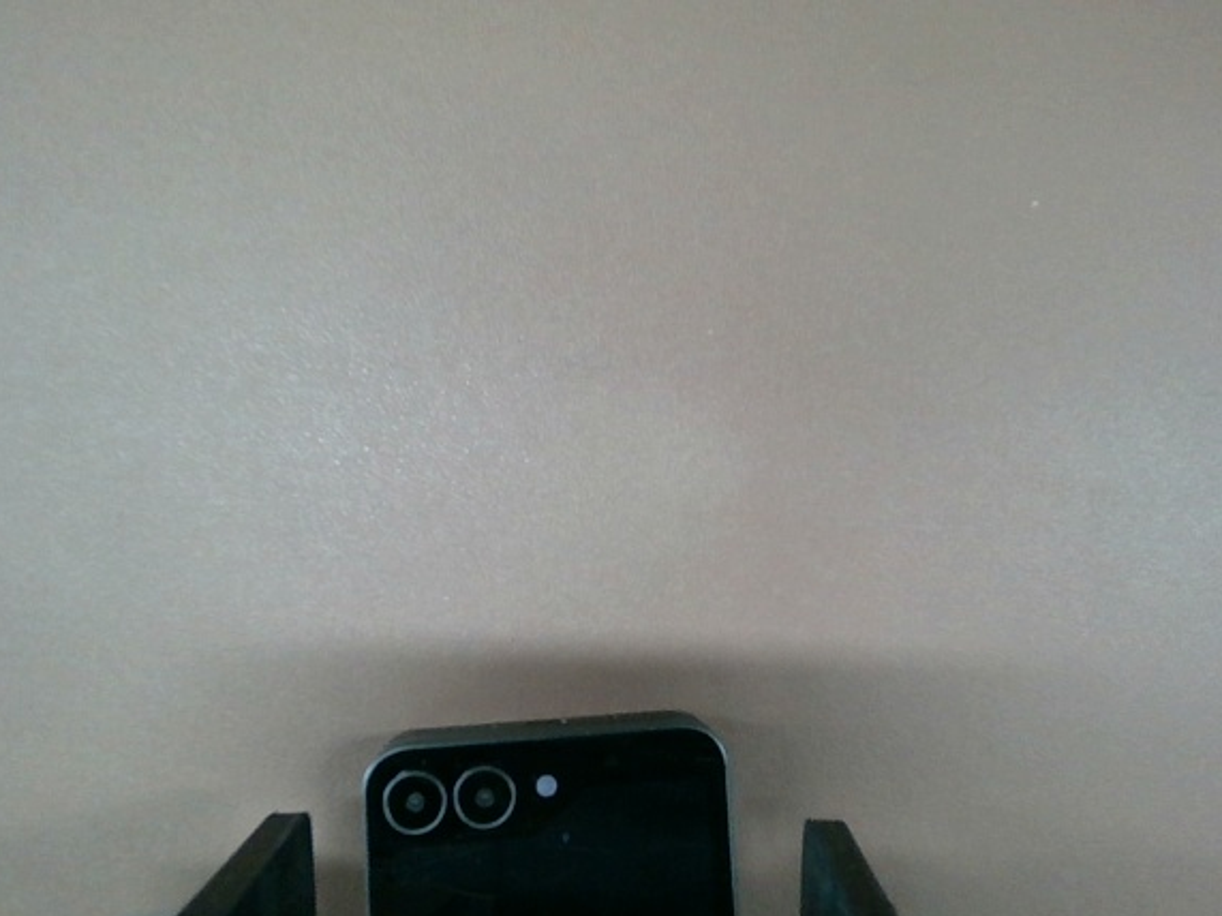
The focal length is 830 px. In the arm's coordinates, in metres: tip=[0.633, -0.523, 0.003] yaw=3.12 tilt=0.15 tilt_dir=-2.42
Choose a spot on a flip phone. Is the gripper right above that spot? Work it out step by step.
Flip phone: pixel (557, 893)
Spot straight below the gripper: (560, 836)
Gap right in the picture ≈ -0.002 m
Gap up in the picture ≈ -0.007 m
Picture right, in the arm's axes = (cos(yaw), sin(yaw)) = (cos(3.12), sin(3.12)) = (-1.000, 0.022)
Picture up, in the arm's axes = (-sin(yaw), cos(yaw)) = (-0.022, -1.000)
Move = gap right × picture right + gap up × picture up = -0.002 × (-1.000, 0.022) + (-0.007) × (-0.022, -1.000) = (0.002, 0.007) m
New position = tip + move = (0.633, -0.523) + (0.002, 0.007) = (0.635, -0.516) m
Distance to move = √(0.002² + 0.007²) = 0.007 m
Lined up (within 0.02 m)? 0.007 < 0.02, so yes
